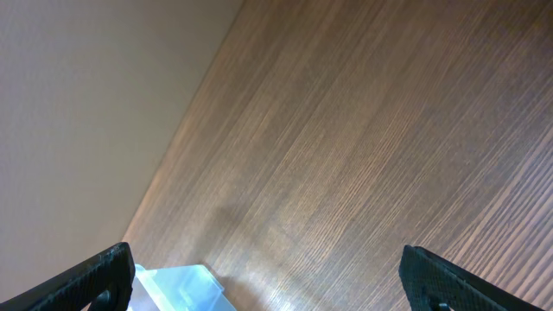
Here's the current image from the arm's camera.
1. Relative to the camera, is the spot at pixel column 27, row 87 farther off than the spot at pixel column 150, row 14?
No
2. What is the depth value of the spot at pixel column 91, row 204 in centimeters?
53.7
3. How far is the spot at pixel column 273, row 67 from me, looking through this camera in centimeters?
49.0
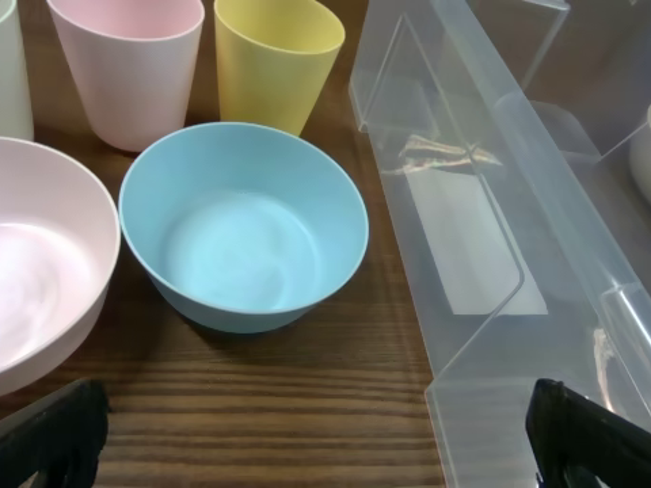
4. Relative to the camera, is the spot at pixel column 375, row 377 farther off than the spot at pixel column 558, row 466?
Yes
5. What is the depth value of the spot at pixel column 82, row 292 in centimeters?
21.0
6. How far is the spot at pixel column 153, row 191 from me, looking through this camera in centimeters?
22.6
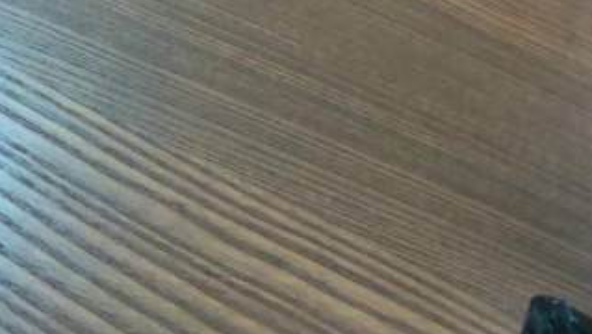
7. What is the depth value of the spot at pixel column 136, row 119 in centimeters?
20.9
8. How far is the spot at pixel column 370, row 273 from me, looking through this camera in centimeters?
21.5
